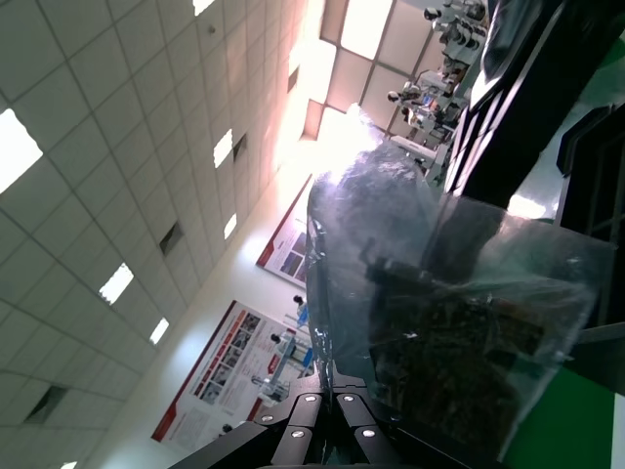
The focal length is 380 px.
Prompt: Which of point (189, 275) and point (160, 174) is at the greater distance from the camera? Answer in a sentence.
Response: Ranking point (189, 275) and point (160, 174) by depth, the farther comes out as point (189, 275).

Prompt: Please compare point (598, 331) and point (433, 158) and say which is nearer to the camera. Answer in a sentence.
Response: Comparing point (598, 331) and point (433, 158), the smaller distance from the camera belongs to point (598, 331).

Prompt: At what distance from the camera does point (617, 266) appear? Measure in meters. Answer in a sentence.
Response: Point (617, 266) has a depth from the camera of 0.38m.

